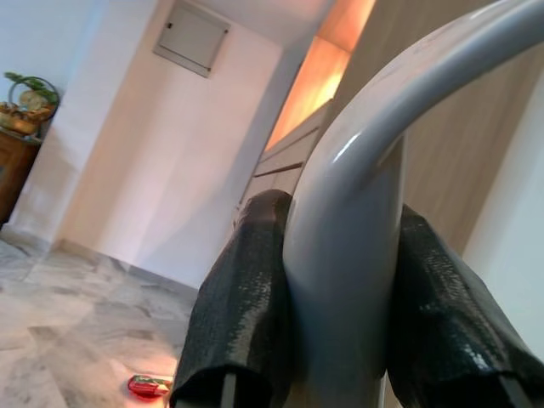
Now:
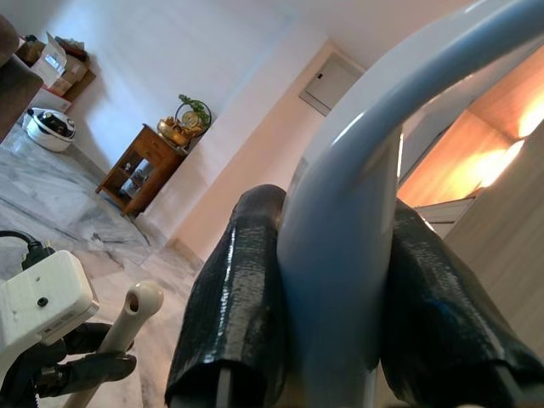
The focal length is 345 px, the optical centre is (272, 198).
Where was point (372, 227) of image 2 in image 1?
on the gripper
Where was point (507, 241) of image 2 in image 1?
hidden
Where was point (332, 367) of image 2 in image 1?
on the gripper
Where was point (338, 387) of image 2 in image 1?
on the gripper
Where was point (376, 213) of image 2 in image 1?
on the gripper
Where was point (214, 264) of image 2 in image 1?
on the gripper
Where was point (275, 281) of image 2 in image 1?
on the gripper
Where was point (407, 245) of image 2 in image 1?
on the gripper
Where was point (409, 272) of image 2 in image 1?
on the gripper
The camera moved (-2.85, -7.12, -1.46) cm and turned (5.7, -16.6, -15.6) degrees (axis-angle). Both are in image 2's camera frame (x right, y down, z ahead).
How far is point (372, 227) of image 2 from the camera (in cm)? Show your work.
Same point in image 1: it moves with the camera, so can't triangulate
Depth by eye ~ 5.8 cm
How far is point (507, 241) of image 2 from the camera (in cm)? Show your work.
Same point in image 1: hidden, so can't triangulate
Depth by eye ~ 69.0 cm
